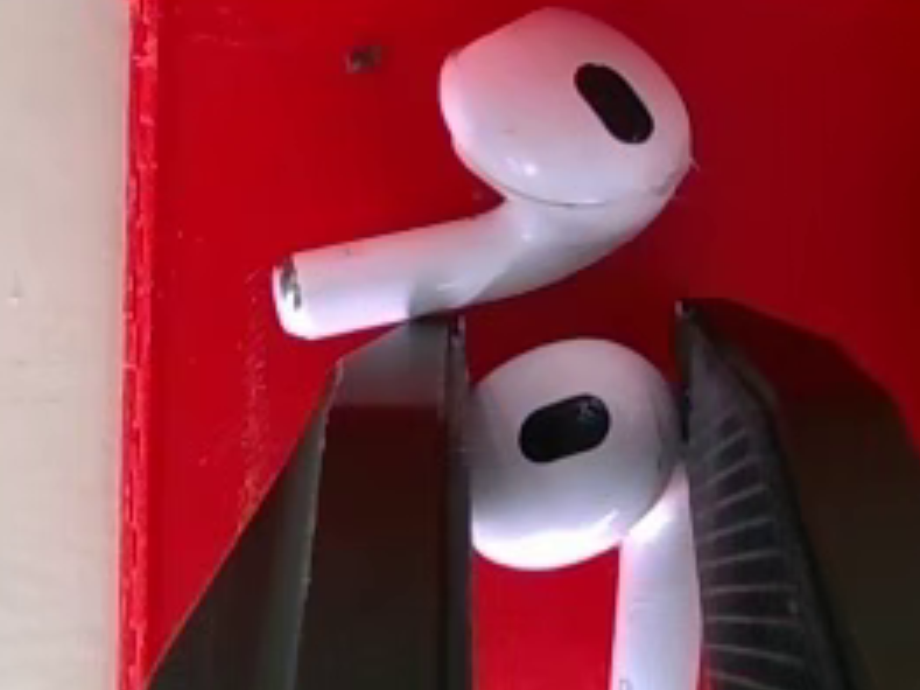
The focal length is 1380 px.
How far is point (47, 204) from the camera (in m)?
0.11
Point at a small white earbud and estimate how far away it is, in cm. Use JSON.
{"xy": [564, 117], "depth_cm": 9.3}
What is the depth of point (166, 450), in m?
0.11
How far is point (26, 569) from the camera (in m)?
0.11
